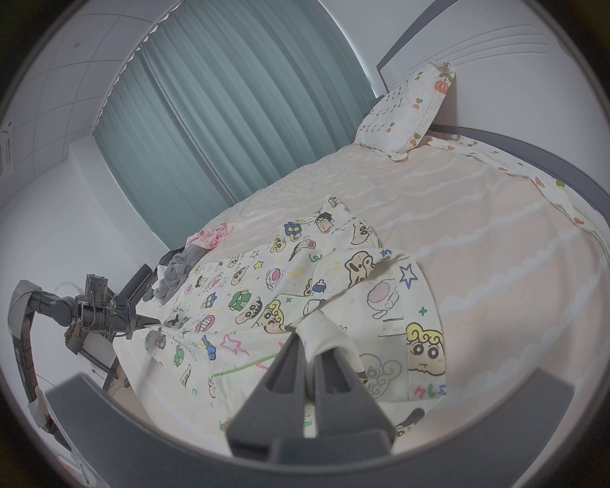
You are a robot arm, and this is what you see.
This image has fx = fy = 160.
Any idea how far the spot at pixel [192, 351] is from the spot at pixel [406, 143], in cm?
My estimate is 76 cm.
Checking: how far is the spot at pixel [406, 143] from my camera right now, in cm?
The depth is 43 cm.
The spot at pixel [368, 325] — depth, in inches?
The spot at pixel [368, 325] sits about 6 in away.
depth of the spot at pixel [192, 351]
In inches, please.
It's about 8 in away.
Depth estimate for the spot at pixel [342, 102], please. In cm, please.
The depth is 112 cm.
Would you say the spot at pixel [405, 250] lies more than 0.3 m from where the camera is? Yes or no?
no
